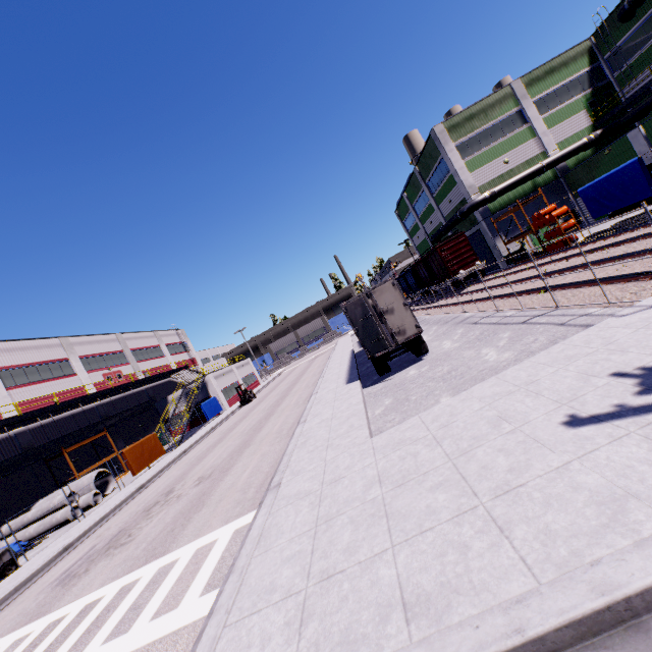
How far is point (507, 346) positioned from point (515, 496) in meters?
7.23

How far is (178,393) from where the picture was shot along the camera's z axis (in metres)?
40.7

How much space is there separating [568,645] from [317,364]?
3634 centimetres

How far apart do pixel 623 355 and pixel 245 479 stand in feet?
34.4

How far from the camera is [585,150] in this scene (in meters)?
29.4

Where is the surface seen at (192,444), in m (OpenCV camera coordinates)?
(-10.29, 9.12, 25.05)

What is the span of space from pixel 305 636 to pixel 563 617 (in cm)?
258

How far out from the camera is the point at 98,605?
7.50 meters

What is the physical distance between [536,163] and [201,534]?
38.0 metres

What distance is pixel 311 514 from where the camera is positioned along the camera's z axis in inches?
233

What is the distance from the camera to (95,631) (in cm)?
649

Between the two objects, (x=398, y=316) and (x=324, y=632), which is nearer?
(x=324, y=632)

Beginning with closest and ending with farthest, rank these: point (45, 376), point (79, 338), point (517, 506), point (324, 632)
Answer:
1. point (324, 632)
2. point (517, 506)
3. point (45, 376)
4. point (79, 338)

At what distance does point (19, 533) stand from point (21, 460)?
5.17 m

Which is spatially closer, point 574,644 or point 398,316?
point 574,644

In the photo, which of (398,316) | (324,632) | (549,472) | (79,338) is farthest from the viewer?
(79,338)

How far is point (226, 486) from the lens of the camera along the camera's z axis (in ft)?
36.6

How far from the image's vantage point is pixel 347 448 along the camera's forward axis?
26.3 feet

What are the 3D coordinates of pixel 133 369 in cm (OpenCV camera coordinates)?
(-2399, 541, 4072)

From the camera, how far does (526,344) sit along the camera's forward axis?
31.1 ft

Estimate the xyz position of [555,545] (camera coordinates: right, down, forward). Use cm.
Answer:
(218, 208, 309)

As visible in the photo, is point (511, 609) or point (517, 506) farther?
point (517, 506)

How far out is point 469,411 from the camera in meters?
6.63
